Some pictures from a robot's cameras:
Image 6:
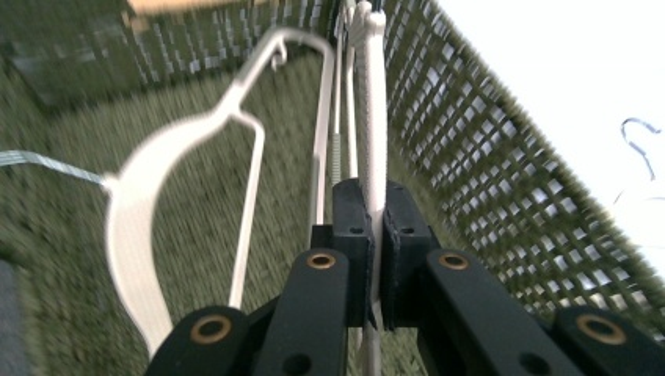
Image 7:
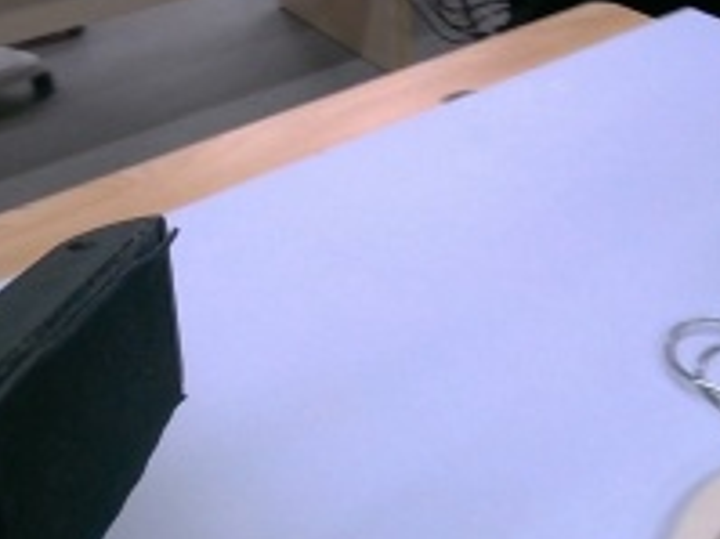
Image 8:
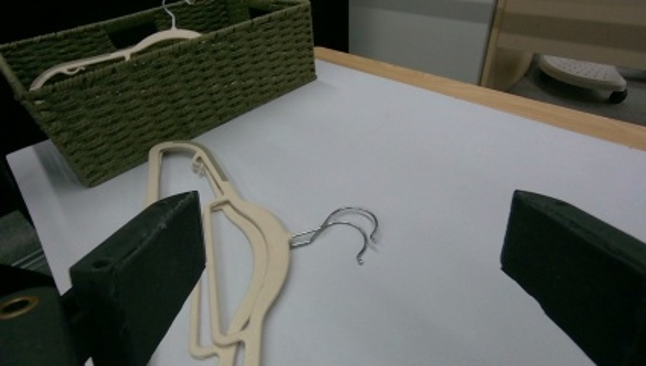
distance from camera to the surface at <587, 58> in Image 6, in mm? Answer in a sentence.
The surface at <587, 58> in Image 6 appears at a camera distance of 419 mm.
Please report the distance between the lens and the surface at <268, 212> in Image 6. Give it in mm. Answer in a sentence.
Along the camera's viewing axis, the surface at <268, 212> in Image 6 is 256 mm out.
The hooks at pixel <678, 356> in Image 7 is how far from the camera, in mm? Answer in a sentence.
The z-distance from the camera to the hooks at pixel <678, 356> in Image 7 is 372 mm.
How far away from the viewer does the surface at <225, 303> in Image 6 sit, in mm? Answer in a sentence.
From the lens, the surface at <225, 303> in Image 6 is about 225 mm away.
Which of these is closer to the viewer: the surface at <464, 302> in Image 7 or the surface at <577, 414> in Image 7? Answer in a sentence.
Between the surface at <464, 302> in Image 7 and the surface at <577, 414> in Image 7, the one more in the foreground is the surface at <577, 414> in Image 7.
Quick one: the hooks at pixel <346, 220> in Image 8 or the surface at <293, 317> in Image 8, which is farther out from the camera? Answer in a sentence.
For the surface at <293, 317> in Image 8 versus the hooks at pixel <346, 220> in Image 8, the deeper object is the hooks at pixel <346, 220> in Image 8.
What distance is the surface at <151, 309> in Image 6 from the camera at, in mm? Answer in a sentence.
The surface at <151, 309> in Image 6 has a depth from the camera of 148 mm.
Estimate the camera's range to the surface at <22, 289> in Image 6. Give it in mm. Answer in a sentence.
Along the camera's viewing axis, the surface at <22, 289> in Image 6 is 148 mm out.
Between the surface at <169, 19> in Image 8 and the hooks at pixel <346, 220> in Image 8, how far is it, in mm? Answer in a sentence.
The distance of the hooks at pixel <346, 220> in Image 8 from the surface at <169, 19> in Image 8 is about 527 mm.
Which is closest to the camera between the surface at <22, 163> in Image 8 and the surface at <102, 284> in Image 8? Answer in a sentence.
Looking at the surface at <22, 163> in Image 8 and the surface at <102, 284> in Image 8, what sits nearer the lens is the surface at <102, 284> in Image 8.
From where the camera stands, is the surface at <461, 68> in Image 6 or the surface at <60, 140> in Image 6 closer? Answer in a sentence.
Comparing how far the surface at <461, 68> in Image 6 and the surface at <60, 140> in Image 6 are from the camera, the nearer is the surface at <461, 68> in Image 6.
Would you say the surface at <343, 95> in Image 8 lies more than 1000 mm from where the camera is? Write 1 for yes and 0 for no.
0
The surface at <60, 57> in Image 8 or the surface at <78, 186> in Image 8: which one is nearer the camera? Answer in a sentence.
Of the surface at <60, 57> in Image 8 and the surface at <78, 186> in Image 8, nearest the camera position is the surface at <78, 186> in Image 8.
